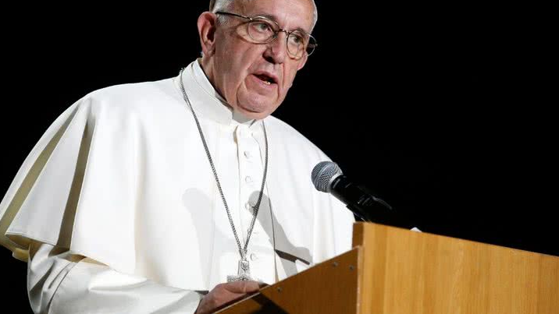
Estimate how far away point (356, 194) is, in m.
12.401
